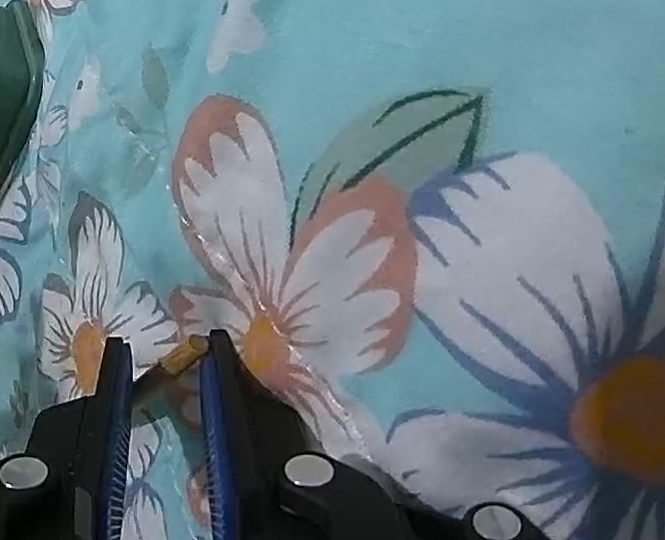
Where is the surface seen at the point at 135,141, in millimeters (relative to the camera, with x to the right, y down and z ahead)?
(-41, -27, 122)

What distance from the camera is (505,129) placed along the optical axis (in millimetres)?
68

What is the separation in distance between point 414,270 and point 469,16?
0.03 m

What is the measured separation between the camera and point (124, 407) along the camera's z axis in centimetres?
9.6

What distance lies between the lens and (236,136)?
0.10 metres

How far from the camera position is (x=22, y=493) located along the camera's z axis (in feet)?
0.23

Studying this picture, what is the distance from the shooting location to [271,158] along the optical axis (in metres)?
0.09

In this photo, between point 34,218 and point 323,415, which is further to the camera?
point 34,218

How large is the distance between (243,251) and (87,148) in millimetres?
63

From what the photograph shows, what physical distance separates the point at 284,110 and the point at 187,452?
68mm

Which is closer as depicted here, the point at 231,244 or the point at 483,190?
the point at 483,190

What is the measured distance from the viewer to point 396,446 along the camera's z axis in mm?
83

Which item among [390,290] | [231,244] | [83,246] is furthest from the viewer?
[83,246]

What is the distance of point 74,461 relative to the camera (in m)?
0.08

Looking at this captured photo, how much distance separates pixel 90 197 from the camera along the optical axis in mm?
136

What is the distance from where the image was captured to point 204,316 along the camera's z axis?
11.0 centimetres

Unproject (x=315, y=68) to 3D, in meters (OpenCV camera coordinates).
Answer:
(-0.002, -0.029, 0.086)

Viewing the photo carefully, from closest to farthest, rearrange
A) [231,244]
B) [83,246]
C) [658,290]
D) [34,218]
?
1. [658,290]
2. [231,244]
3. [83,246]
4. [34,218]

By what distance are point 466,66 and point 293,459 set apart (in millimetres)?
57

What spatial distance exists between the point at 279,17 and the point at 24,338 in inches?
5.09

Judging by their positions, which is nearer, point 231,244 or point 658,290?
point 658,290

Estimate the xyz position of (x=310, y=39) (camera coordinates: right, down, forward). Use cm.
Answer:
(-0.2, -3.3, 8.6)

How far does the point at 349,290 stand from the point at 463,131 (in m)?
0.03
